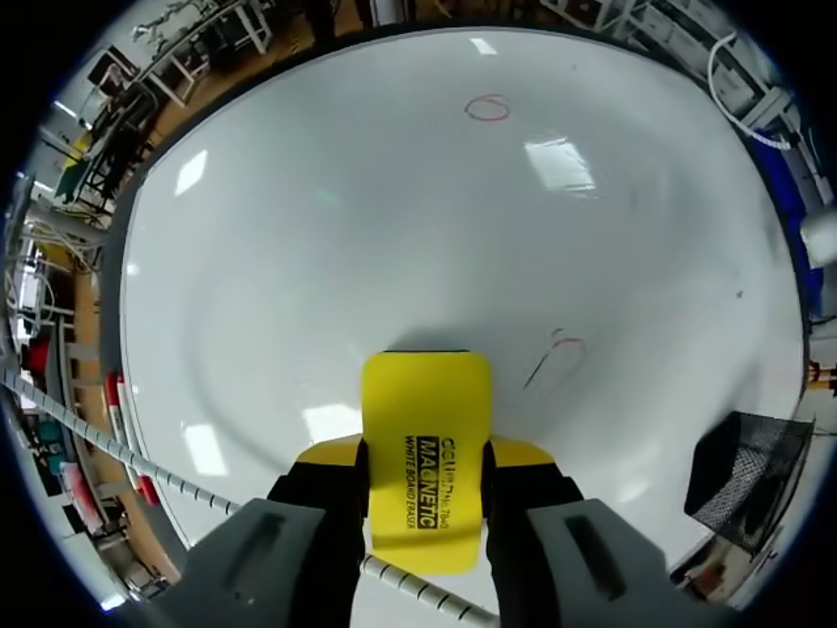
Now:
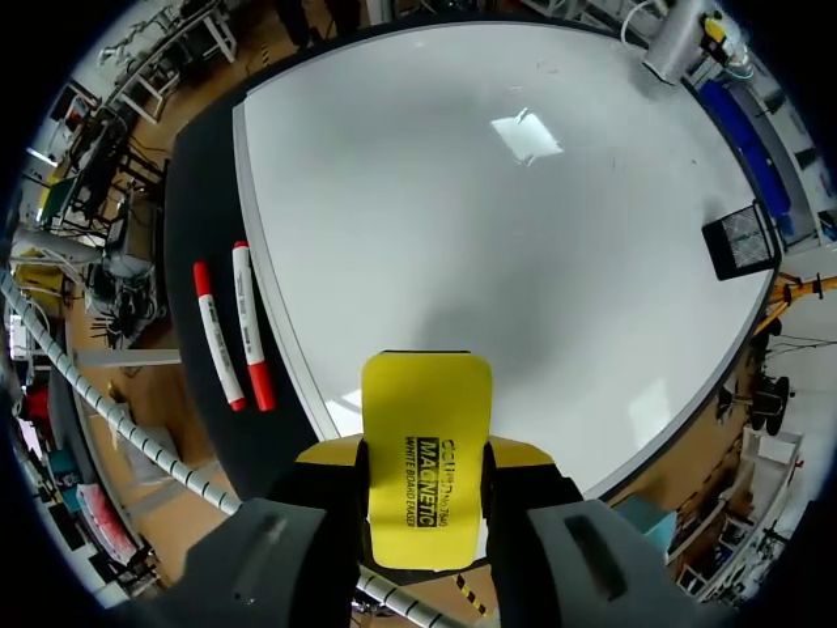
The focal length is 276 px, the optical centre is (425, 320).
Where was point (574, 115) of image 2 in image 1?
[493, 230]
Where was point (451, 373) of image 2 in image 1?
moved
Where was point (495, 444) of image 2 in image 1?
on the gripper
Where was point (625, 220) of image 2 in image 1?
hidden
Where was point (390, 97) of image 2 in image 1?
[209, 218]
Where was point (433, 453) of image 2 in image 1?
moved
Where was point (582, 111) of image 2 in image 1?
[522, 215]
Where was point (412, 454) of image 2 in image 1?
moved
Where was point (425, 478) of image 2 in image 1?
moved
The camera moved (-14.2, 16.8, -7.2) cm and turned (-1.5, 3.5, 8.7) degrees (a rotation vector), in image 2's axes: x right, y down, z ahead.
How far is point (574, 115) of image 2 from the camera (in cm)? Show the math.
Same point in image 1: (493, 230)
Lens distortion: too large to triangulate
Estimated depth ~ 20.3 cm
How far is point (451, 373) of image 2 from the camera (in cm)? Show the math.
Same point in image 1: it moved, so can't triangulate
Estimated depth ~ 9.7 cm
